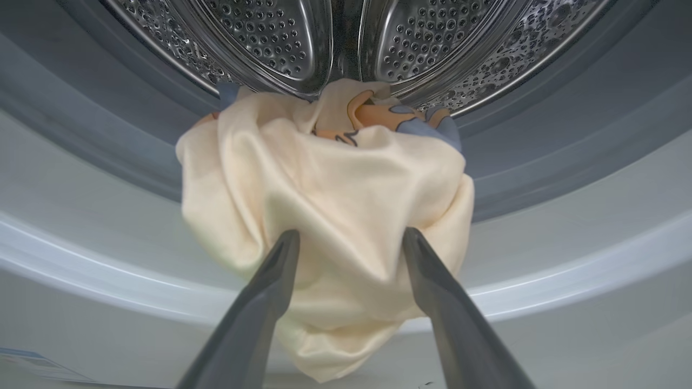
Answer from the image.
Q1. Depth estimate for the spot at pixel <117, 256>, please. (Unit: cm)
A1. The spot at pixel <117, 256> sits about 13.3 centimetres away.

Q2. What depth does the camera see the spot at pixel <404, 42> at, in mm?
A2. The depth is 357 millimetres.

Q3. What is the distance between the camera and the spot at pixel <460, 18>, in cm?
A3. Maybe 33.6 centimetres.

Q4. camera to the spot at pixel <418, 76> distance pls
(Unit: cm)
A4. It's roughly 38.1 centimetres from the lens.

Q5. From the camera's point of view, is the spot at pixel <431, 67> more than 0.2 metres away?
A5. yes

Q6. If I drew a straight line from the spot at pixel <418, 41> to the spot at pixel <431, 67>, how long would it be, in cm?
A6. Around 3.9 centimetres, point to point.

